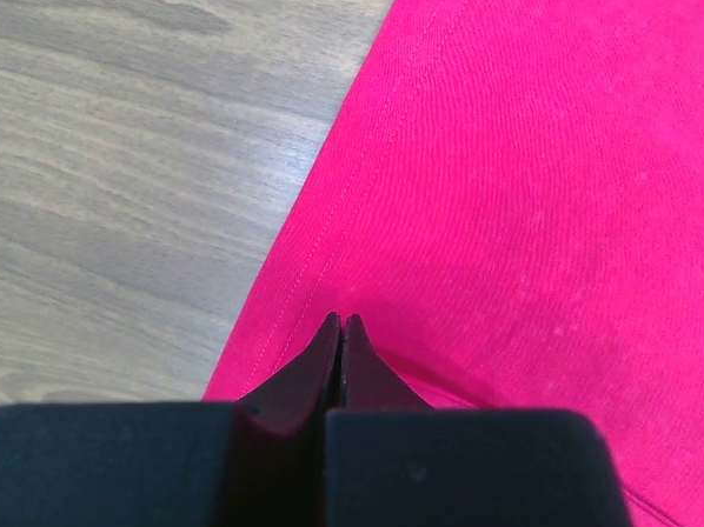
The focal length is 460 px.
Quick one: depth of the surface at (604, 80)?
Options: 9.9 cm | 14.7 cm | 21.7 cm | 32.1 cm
14.7 cm
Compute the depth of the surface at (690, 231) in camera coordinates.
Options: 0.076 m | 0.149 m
0.149 m
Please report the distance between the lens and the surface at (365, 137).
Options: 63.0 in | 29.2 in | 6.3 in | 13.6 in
6.3 in
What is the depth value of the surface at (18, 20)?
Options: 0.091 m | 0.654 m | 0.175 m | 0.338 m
0.175 m
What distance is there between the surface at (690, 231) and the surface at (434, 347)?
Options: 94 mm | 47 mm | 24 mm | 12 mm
94 mm
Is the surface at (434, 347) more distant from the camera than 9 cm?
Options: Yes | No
Yes
